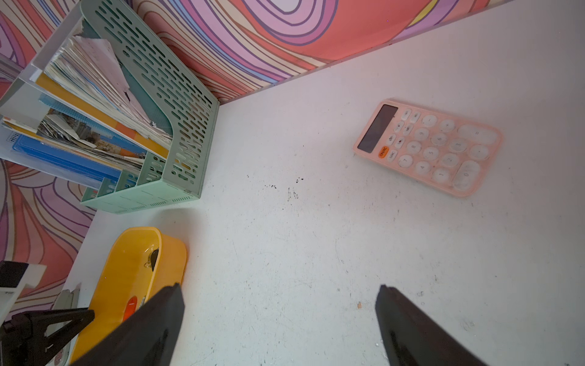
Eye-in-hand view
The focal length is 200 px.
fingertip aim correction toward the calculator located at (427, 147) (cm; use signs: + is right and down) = 17.7, -1.2
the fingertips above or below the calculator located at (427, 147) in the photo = below
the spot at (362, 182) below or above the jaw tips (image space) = above
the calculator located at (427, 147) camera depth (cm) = 25.2
